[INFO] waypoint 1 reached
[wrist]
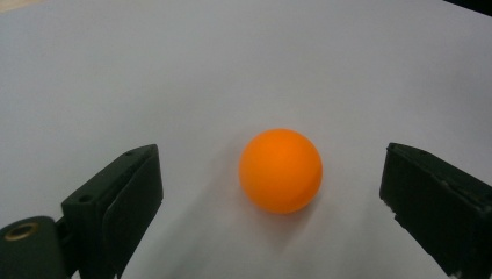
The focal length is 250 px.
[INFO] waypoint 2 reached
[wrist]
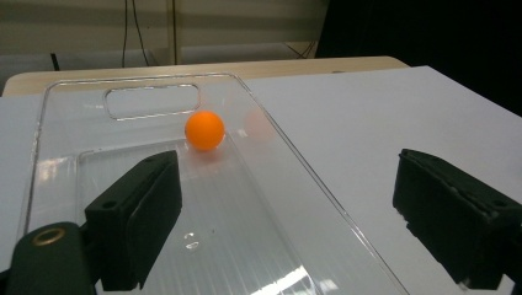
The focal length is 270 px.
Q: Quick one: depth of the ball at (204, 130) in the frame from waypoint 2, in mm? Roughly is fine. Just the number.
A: 262
